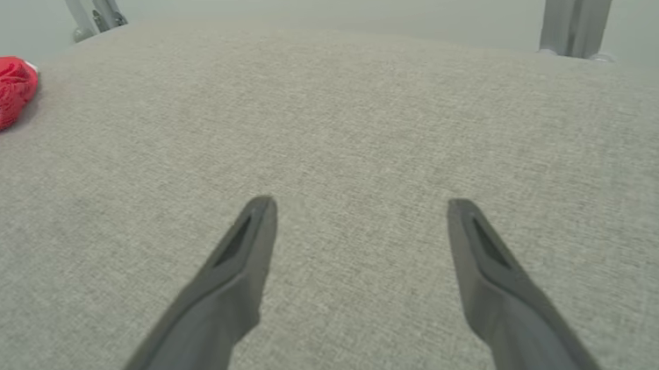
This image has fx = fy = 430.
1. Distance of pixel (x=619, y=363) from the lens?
0.135 m
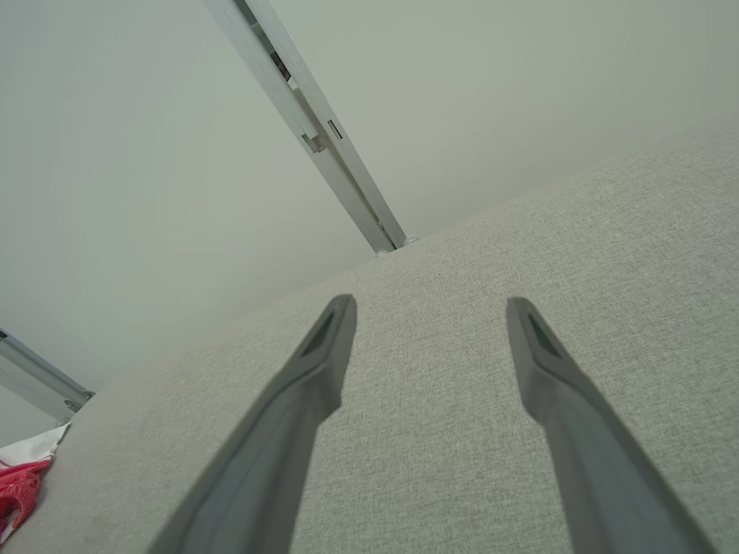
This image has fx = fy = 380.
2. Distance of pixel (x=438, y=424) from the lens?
0.227 m
